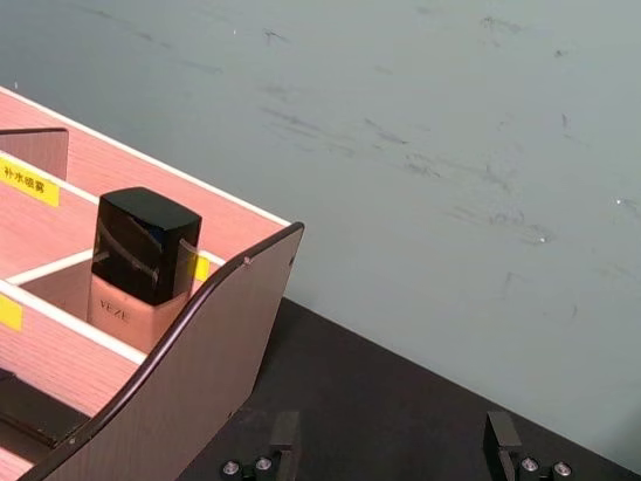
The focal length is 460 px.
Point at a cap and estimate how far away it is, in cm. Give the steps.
Position in the image: (146, 233)
Edge pixels: (139, 298), (152, 191)
Size in pixels = sqrt((152 - 139)**2 + (298 - 191)**2) = 108 px
True size ~ 4.9 cm
Depth = focal length * true size / size in pixels = 460 * 4.9 / 108 = 20.9 cm
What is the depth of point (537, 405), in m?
0.45
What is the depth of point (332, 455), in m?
0.31
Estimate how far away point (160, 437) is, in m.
0.21
